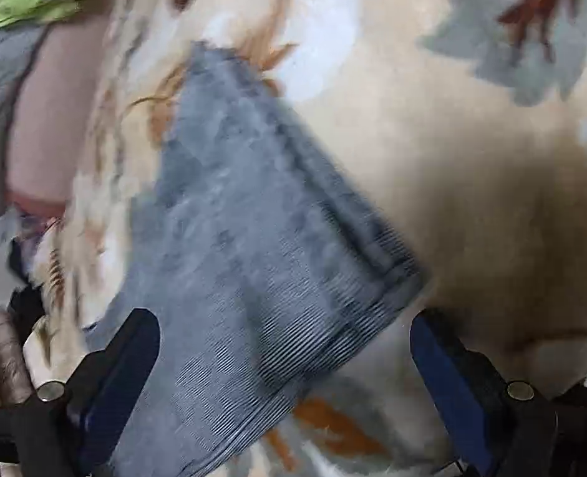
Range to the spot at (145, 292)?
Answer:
273 mm
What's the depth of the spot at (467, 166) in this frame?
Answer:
102 mm
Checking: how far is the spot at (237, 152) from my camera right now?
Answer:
175 mm
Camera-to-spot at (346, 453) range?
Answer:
148 mm
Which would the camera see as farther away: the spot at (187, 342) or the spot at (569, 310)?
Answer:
the spot at (187, 342)
